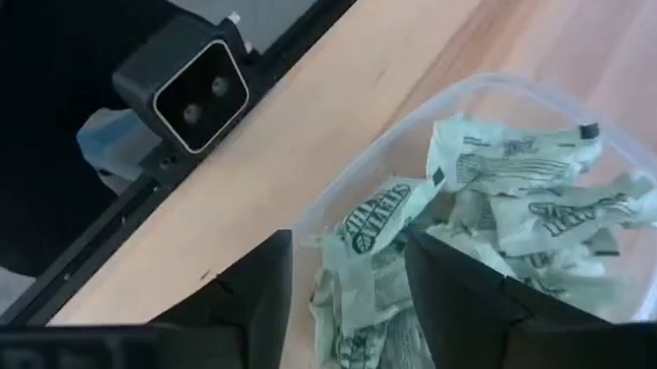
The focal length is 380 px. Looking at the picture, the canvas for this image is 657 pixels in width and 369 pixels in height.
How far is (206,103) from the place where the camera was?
168 mm

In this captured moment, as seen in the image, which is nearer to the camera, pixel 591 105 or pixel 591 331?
pixel 591 331

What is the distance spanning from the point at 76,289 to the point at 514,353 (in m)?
0.18

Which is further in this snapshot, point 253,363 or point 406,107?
point 406,107

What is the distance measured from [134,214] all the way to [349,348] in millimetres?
123

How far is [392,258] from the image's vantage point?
12.9cm

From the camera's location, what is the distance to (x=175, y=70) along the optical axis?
0.487ft

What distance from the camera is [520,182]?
133 millimetres

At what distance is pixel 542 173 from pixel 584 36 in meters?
0.13

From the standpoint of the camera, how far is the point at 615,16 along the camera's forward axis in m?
0.22

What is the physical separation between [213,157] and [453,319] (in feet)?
0.49

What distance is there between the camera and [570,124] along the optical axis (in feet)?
0.62

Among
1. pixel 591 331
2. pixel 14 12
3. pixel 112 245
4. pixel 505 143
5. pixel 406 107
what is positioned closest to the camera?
pixel 591 331

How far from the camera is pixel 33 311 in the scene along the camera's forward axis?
16.4 cm

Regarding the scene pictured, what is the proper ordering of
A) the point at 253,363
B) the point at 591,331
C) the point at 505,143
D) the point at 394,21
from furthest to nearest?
the point at 394,21, the point at 505,143, the point at 253,363, the point at 591,331

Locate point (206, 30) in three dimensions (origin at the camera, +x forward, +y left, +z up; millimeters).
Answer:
(155, 51, 64)

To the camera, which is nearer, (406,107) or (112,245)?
(112,245)

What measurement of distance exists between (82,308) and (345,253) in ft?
0.41

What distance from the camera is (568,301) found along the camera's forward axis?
12.0cm

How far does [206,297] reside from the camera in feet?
0.22

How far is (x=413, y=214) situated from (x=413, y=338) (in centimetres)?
4.1

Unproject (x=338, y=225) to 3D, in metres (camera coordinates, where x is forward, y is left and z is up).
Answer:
(0.136, -0.003, -0.015)

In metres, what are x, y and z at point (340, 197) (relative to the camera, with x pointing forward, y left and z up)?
(0.180, -0.006, -0.006)
